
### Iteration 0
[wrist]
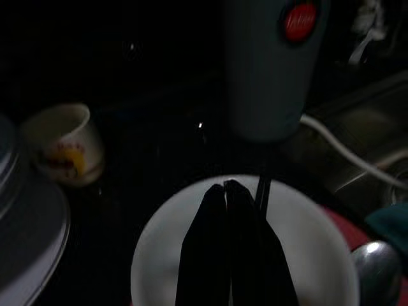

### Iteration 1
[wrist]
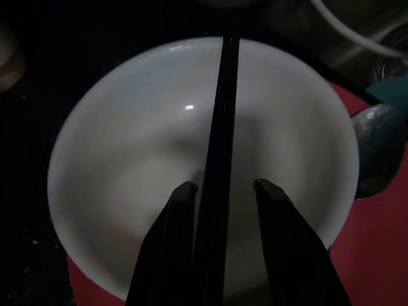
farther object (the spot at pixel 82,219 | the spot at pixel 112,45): the spot at pixel 112,45
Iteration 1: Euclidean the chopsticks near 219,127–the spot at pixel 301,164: 6 centimeters
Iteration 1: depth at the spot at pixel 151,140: 17 centimeters
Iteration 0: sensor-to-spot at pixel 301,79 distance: 30 centimeters
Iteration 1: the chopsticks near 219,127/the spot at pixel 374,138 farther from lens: the spot at pixel 374,138
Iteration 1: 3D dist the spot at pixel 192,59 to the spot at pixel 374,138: 12 centimeters
